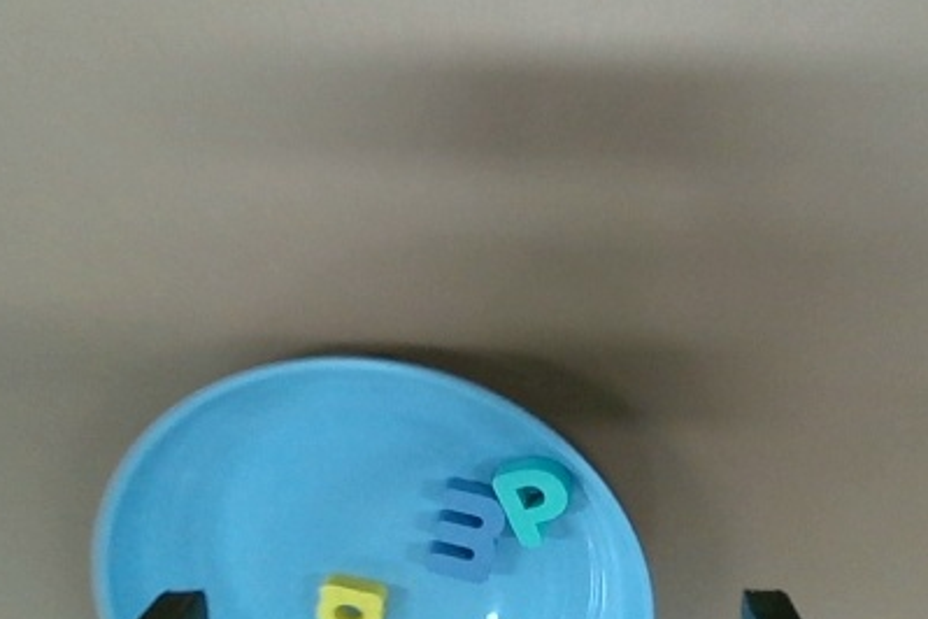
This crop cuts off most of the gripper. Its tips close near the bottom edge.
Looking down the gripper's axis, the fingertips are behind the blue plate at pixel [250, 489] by 15.8 centimeters.
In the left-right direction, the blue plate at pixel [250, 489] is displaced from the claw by 9.3 centimeters to the left.
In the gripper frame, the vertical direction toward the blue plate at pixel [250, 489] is down.
